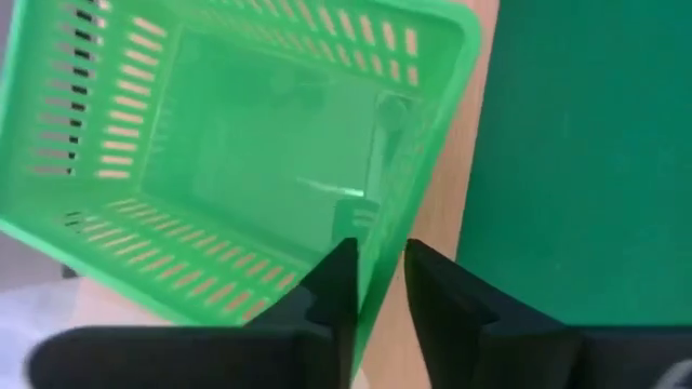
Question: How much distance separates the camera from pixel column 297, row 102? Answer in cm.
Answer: 16.1 centimeters

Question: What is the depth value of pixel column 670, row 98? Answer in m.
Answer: 0.159 meters

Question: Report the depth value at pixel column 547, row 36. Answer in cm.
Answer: 17.0 centimeters

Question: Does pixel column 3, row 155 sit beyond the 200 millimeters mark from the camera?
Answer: no

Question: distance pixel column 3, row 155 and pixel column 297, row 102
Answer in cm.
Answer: 11.1 centimeters

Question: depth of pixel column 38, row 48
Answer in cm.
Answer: 12.3 centimeters

